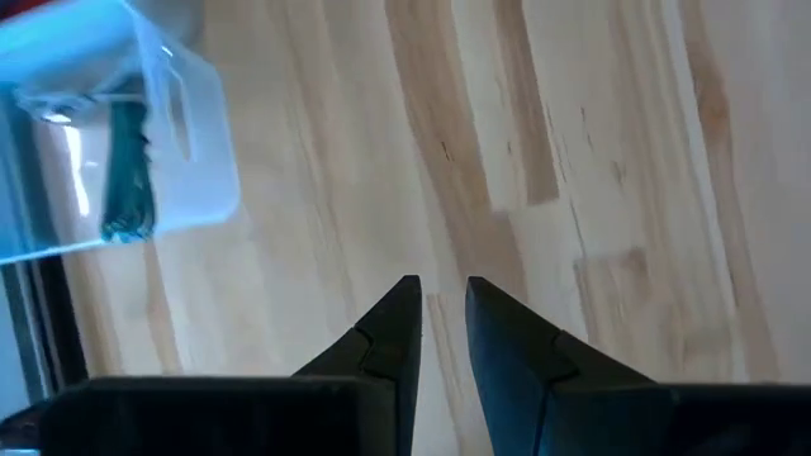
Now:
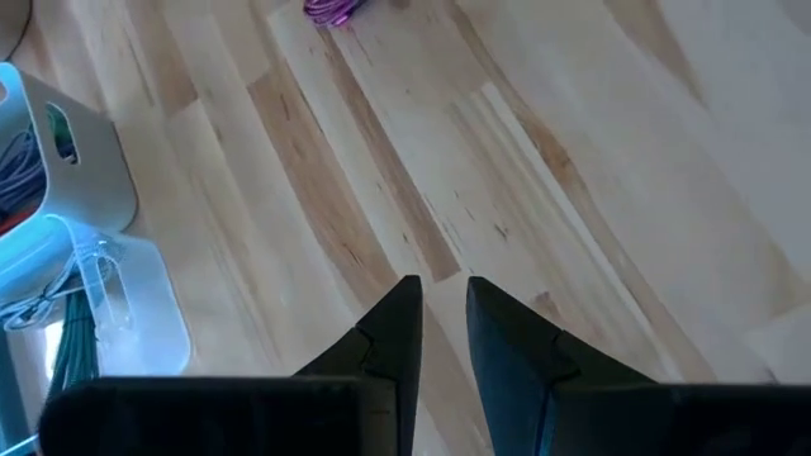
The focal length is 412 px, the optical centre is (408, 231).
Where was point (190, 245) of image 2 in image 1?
[258, 82]
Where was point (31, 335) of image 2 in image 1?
[57, 130]
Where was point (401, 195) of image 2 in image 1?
[519, 97]
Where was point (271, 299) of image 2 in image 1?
[340, 170]
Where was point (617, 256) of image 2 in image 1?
[733, 234]
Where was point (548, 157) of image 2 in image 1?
[702, 103]
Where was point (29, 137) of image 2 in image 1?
out of view
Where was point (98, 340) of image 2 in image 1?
[151, 162]
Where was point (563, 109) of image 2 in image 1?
[744, 51]
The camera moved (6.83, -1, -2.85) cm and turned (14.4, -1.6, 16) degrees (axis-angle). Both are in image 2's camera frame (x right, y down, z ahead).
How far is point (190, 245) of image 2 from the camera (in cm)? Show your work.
In image 1: (258, 82)
Lens distortion: small
Without the rotation = (258, 82) rotated by (-14.4, 1.6, -16) degrees = (258, 233)
Parallax in x = 258 − 190 = 68 px
Pixels from centre = 258 − 408 = -150 px
Depth = (focal length × move right − pixels from centre × move ahead) / parallax = (412 × 6.83 − (-150) × (-2.85)) / 68 = (2813.96 − 427.5) / 68 = 2386.46 / 68 = 35.1 cm
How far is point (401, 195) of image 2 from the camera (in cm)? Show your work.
In image 1: (519, 97)
Lens distortion: small
Without the rotation = (519, 97) rotated by (-14.4, 1.6, -16) degrees = (499, 178)
Parallax in x = 499 − 401 = 98 px
Pixels from centre = 499 − 408 = 91 px
Depth = (focal length × move right − pixels from centre × move ahead) / parallax = (412 × 6.83 − 91 × (-2.85)) / 98 = (2813.96 − (-259.35)) / 98 = 3073.31 / 98 = 31.4 cm
